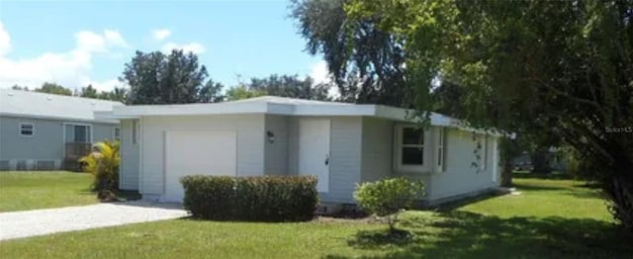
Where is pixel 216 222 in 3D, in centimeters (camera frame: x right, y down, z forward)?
(-189, 176, 1273)

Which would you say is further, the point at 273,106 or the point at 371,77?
the point at 371,77

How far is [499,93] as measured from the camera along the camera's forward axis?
930cm

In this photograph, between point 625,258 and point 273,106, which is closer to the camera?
point 625,258

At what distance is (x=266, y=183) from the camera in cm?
1355

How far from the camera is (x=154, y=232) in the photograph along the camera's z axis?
1114 cm

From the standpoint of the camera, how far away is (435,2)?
911cm

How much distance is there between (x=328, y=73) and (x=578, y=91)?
21.2 meters

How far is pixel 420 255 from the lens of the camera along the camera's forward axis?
31.1ft

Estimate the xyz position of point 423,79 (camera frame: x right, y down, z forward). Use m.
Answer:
(1.52, -0.71, 9.60)

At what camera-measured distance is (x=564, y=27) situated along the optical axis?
875 cm

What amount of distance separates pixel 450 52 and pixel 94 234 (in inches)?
247

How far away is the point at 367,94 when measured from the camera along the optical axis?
3139 cm

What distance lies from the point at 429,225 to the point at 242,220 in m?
3.64

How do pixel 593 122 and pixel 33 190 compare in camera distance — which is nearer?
pixel 593 122

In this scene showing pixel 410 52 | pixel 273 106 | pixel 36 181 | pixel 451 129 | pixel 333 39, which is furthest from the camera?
pixel 333 39

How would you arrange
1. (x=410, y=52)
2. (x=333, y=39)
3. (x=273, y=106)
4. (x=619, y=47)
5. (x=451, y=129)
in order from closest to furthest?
1. (x=619, y=47)
2. (x=410, y=52)
3. (x=273, y=106)
4. (x=451, y=129)
5. (x=333, y=39)

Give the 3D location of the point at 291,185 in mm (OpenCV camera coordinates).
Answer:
(-506, 1122, 13586)

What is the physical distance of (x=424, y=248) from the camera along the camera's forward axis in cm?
1011

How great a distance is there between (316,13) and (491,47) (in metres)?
21.6

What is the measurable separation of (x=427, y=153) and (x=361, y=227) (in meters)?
5.54

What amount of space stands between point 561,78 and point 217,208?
23.1 feet

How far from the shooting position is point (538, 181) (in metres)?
32.7
